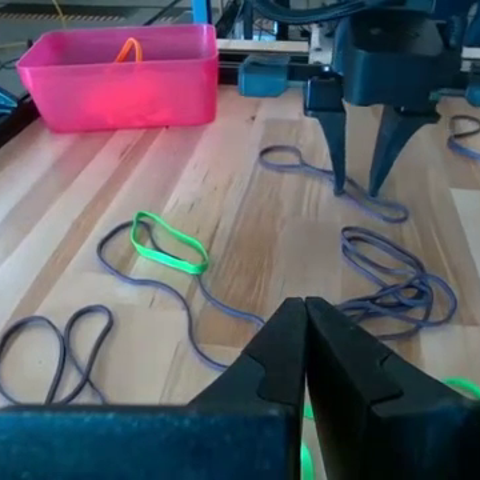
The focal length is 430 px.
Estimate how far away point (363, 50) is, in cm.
22.3
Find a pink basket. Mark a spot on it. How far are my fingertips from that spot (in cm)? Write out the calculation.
Where the fingertips would meet: pixel (308, 319), depth ≈ 11.0 cm
Pink basket: pixel (95, 94), depth ≈ 40.1 cm
Forward = object depth - fingertip depth = 40.1 - 11.0 = 29.1 cm
Right of the fingertips ≈ -17.1 cm
Down from the fingertips ≈ -15.8 cm
Straight-line distance = √(forward² + right² + down²) = √(29.1² + (-17.1)² + (-15.8)²) = 37.3 cm
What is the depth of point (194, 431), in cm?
3.5
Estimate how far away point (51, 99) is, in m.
0.398
